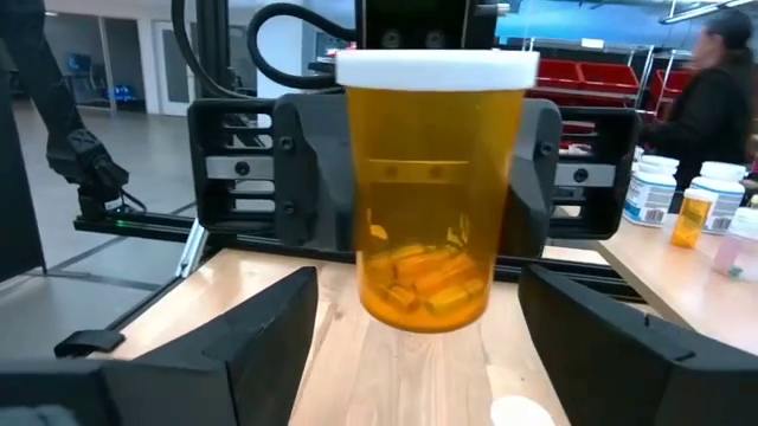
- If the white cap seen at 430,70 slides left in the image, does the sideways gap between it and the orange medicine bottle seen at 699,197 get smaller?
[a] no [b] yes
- a
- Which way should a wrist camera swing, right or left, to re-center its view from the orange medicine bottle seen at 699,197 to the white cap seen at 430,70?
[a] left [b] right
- a
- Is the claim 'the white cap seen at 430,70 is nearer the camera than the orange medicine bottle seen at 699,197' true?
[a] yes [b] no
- a
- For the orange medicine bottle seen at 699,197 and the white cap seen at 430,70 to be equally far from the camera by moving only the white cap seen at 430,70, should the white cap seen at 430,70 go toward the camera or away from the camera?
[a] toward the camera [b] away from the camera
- b
